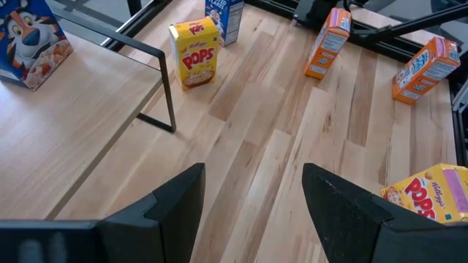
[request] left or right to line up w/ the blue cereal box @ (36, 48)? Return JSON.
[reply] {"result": "left"}
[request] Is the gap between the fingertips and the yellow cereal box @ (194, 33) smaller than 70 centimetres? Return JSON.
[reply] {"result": true}
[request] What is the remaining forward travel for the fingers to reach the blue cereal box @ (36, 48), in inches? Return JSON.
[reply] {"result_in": 6.5}
